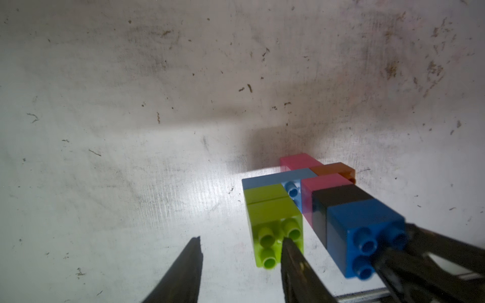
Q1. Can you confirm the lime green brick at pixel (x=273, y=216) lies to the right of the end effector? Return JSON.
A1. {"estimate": true}

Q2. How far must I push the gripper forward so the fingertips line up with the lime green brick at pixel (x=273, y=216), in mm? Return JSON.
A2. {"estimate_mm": 15}

